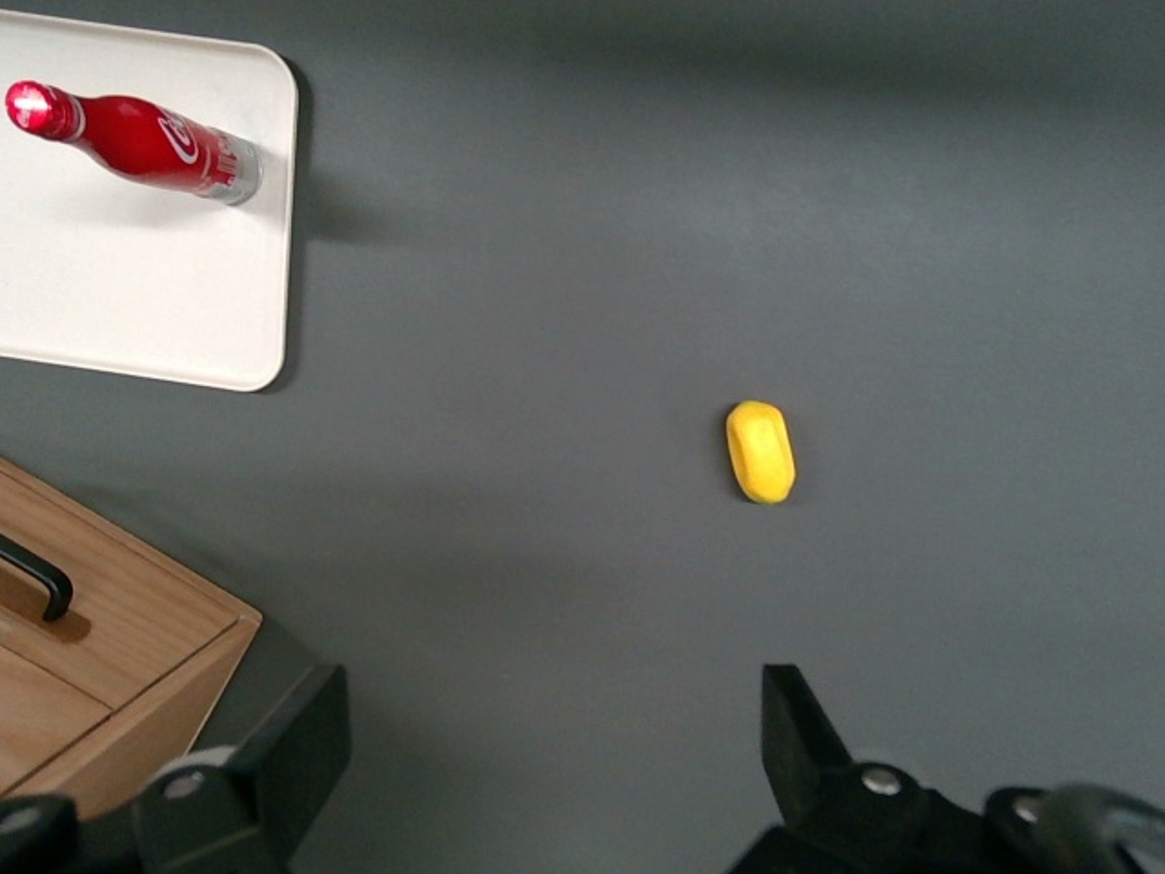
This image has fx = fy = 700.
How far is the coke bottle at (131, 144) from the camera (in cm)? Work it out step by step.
Real span: about 4.9 cm
Edge pixels: (121, 175), (146, 100)
Span in pixels = sqrt((146 - 121)^2 + (175 - 100)^2) = 79 px
Depth = focal length * real span / span in pixels = 700 * 4.9 / 79 = 43.4 cm
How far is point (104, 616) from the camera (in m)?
0.52
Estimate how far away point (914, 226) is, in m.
0.54
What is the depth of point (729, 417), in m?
0.55
